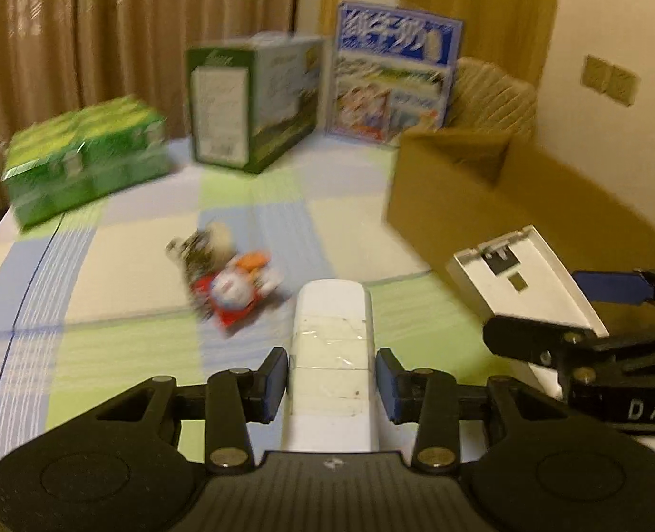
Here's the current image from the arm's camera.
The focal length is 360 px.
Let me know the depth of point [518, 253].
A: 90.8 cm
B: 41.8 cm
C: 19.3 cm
C
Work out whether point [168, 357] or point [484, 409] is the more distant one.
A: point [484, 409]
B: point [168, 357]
B
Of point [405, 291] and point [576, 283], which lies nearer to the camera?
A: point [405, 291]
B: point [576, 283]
B
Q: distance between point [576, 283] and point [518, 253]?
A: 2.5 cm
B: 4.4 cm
B
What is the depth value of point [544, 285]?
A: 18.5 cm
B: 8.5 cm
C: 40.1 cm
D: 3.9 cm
A
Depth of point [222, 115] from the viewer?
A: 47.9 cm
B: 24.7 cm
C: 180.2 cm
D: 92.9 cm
A
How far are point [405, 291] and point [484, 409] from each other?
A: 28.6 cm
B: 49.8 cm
A
